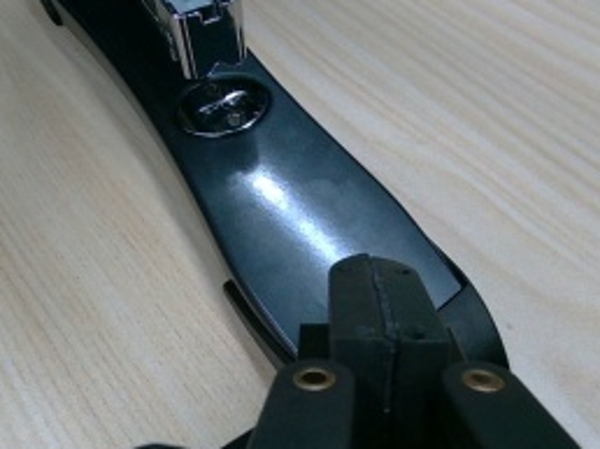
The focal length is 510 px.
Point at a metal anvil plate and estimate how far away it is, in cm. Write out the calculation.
Pixel: (229, 105)
Endpoints: (179, 109), (267, 102)
Apparent span = √((267 − 179)² + (109 − 102)²) = 88 px
Physical span ≈ 2.5 cm
Distance = focal length × physical span / apparent span = 510 × 2.5 / 88 = 14.5 cm
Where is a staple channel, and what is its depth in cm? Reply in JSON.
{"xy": [194, 26], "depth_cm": 12.1}
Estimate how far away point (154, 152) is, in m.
0.156
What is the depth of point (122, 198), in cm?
14.7
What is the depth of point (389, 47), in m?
0.183
